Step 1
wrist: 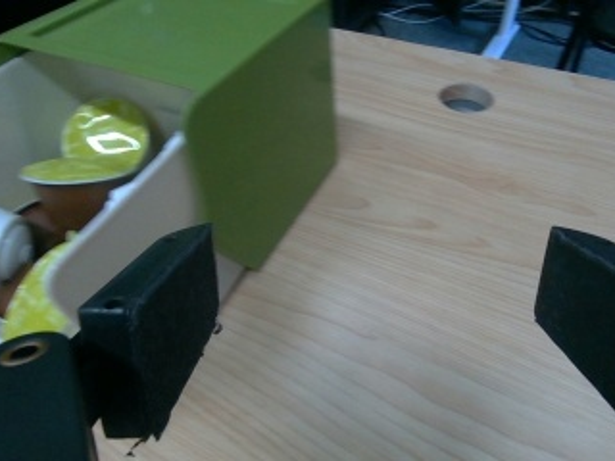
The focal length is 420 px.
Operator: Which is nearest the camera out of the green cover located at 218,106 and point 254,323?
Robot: the green cover located at 218,106
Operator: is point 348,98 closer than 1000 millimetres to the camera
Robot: yes
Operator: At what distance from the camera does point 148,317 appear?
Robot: 67 millimetres
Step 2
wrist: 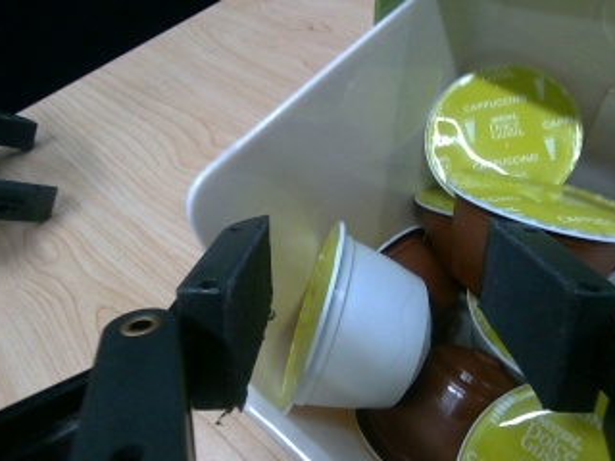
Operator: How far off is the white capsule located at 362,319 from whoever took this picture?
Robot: 97 millimetres
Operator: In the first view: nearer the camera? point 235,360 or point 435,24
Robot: point 235,360
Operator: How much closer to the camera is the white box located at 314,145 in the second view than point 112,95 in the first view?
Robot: 149 millimetres
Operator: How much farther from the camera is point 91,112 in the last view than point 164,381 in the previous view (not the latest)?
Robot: 283 millimetres
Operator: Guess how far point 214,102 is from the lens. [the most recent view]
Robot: 327 millimetres
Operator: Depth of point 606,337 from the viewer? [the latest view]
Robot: 64 millimetres
